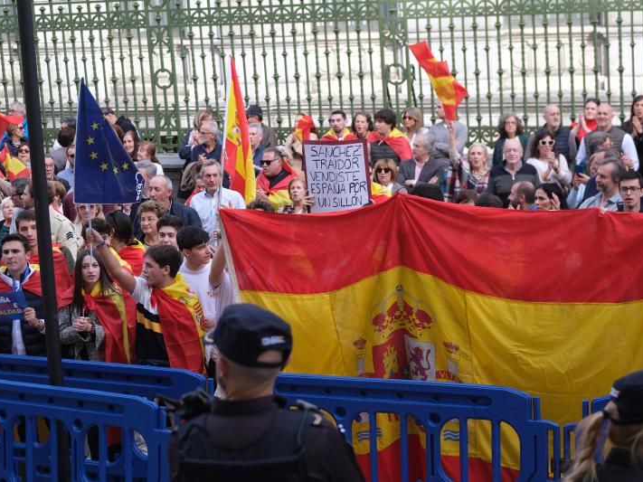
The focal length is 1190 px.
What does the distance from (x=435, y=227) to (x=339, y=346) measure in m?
0.93

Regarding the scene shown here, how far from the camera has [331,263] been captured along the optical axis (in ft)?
24.1

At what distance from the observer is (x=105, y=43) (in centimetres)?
1863

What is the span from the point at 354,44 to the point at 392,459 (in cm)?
1026

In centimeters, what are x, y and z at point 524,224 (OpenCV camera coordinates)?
(119, -10, 696)

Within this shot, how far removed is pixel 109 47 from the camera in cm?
1555

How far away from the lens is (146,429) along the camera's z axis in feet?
20.0

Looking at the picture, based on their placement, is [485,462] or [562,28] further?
[562,28]

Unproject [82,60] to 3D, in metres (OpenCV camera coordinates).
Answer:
(-3.19, -2.42, 15.85)

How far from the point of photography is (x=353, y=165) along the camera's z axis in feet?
30.3

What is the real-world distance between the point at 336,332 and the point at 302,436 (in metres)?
3.45

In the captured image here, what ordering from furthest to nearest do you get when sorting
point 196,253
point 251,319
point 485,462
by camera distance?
point 196,253 > point 485,462 > point 251,319

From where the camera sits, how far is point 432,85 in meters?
12.9

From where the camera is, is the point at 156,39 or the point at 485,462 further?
the point at 156,39

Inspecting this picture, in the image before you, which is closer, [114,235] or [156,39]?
[114,235]

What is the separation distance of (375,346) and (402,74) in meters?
8.49

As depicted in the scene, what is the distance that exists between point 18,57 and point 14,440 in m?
11.4

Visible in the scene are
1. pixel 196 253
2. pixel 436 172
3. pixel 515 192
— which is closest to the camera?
pixel 196 253

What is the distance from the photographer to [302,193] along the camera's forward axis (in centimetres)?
1073

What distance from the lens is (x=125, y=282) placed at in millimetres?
7985

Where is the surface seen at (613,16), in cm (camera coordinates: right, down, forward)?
(411, -316, 1680)

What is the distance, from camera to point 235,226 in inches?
297

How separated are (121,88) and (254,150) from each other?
576 centimetres
